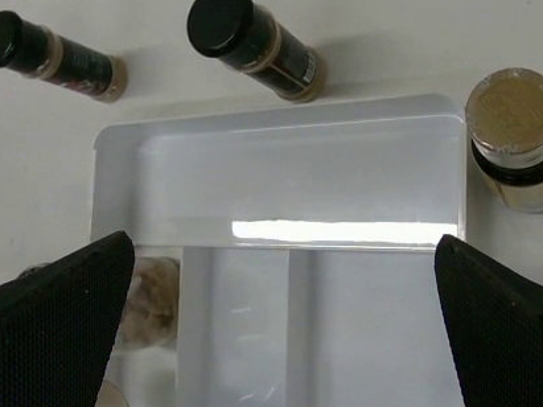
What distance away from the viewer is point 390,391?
1.017ft

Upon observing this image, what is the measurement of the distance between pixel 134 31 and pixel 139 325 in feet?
0.81

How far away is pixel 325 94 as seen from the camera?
1.149ft

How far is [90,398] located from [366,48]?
0.28 m

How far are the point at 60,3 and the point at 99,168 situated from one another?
7.96 inches

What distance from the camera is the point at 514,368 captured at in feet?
0.30

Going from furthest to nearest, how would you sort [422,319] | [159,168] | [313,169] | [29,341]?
[159,168], [313,169], [422,319], [29,341]

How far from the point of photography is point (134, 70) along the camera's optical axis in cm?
43.7

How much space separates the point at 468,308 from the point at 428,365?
0.20 m

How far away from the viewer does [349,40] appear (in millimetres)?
344

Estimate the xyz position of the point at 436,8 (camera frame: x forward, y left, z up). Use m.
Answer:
(0.316, -0.104, 0.123)

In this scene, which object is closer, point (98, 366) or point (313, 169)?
point (98, 366)

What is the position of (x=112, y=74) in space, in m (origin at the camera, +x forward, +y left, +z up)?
(0.427, 0.130, 0.106)

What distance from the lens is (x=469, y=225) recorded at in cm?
29.7

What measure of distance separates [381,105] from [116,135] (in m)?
0.20

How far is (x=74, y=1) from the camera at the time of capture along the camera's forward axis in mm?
481

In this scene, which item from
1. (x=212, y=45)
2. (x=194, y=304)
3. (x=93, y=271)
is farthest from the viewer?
(x=194, y=304)

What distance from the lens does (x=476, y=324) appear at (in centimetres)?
11.1

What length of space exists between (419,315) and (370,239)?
5.4cm

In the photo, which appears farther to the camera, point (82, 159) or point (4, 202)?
point (4, 202)

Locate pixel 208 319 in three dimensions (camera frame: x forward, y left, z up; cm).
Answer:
(37.7, 4.5, -8.2)

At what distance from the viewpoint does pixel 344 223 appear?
0.33 metres
